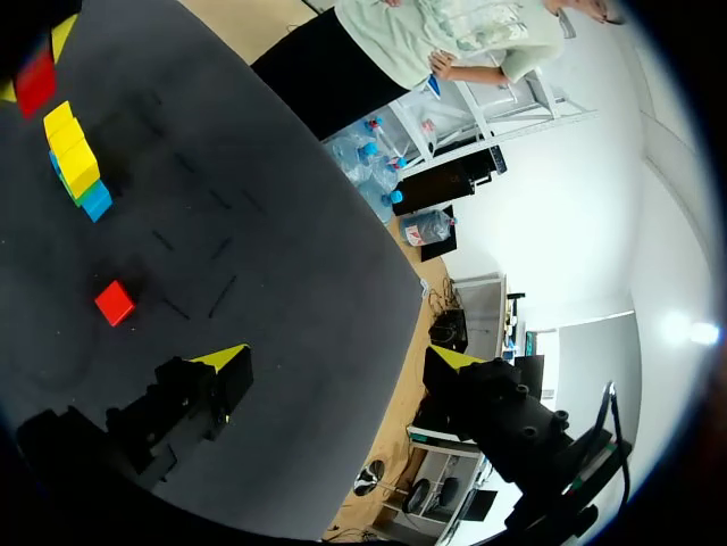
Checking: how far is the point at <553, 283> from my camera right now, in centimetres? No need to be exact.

about 179 centimetres

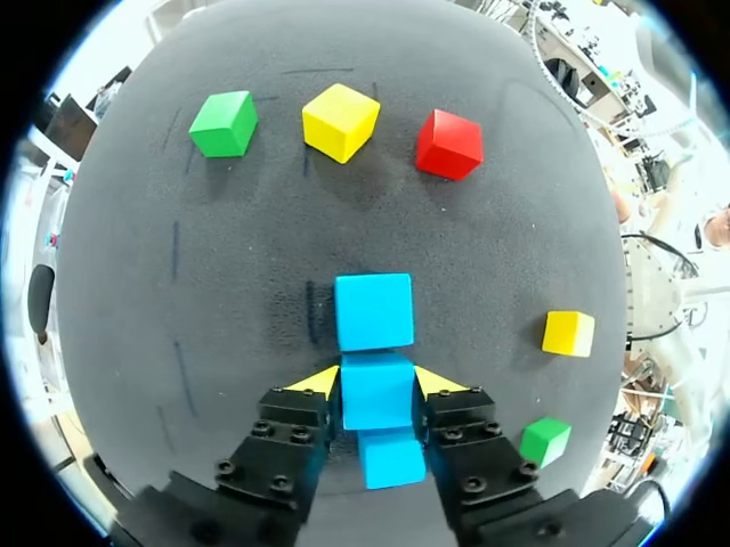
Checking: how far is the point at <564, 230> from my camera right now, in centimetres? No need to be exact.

about 16 centimetres

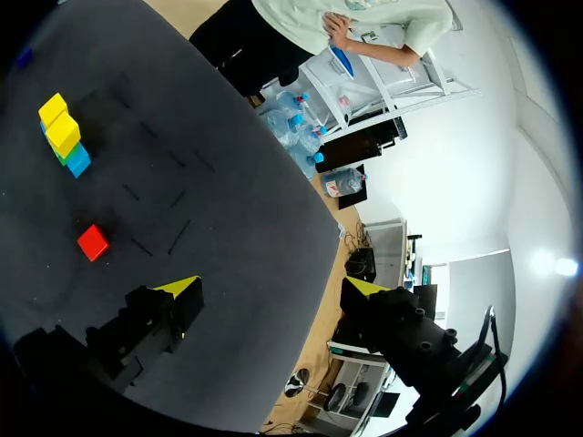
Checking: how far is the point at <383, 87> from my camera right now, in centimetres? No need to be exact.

about 94 centimetres

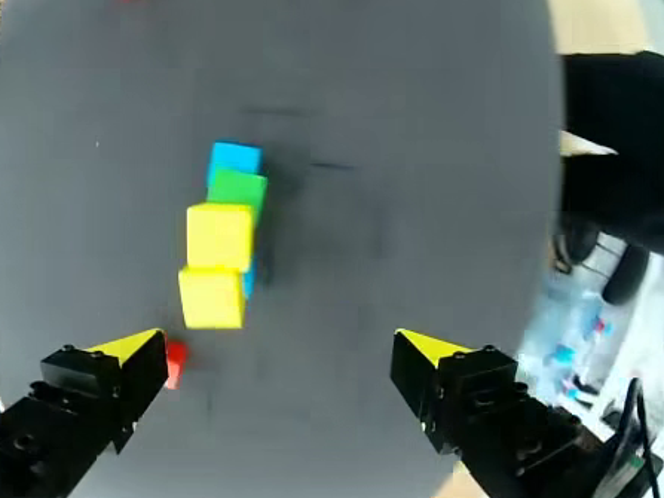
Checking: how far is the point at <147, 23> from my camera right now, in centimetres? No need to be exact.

about 18 centimetres

